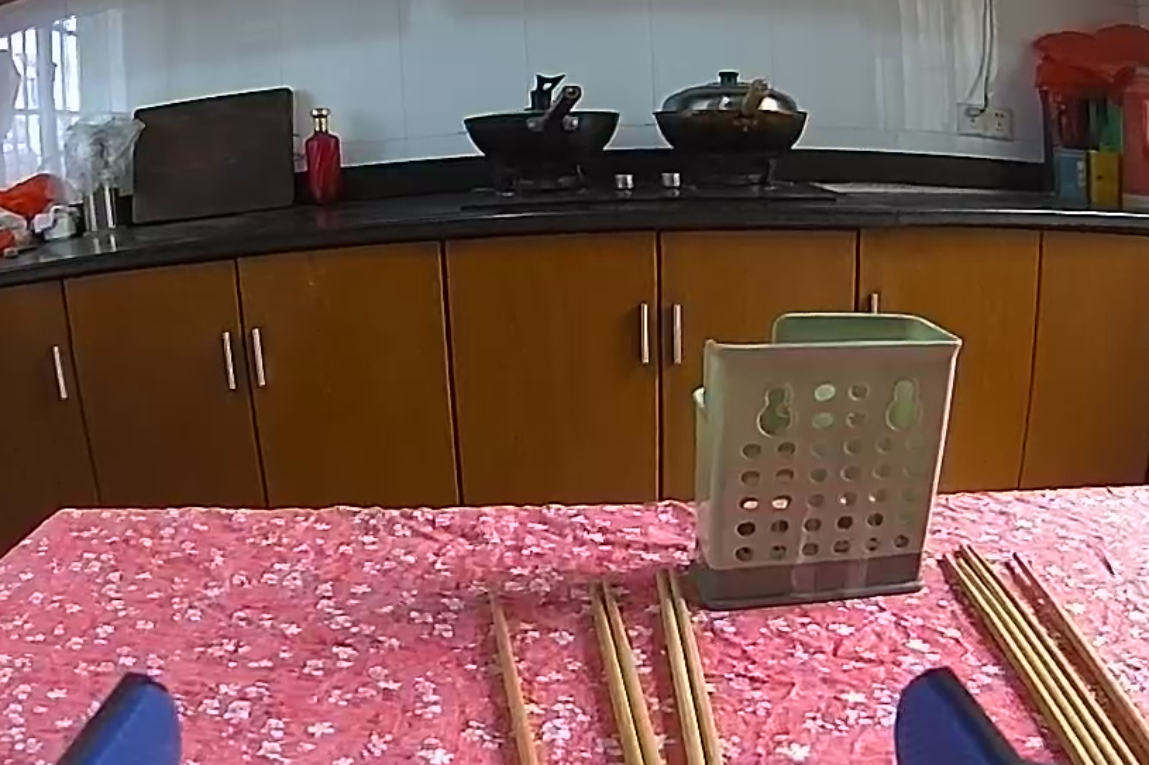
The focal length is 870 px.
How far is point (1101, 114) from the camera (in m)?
1.74
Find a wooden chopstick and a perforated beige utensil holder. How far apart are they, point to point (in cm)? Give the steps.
Wooden chopstick: at (688, 640), depth ≈ 40.3 cm
Perforated beige utensil holder: at (822, 423), depth ≈ 40.6 cm
Gap in the image plane ≈ 12.3 cm
Depth gap = 40.6 - 40.3 = 0.3 cm
Distance = sqrt(gap in the image plane^2 + depth gap^2) = sqrt(12.3^2 + 0.3^2) = 12.3 cm
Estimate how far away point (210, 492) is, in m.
1.60
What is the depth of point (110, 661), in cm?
39.7
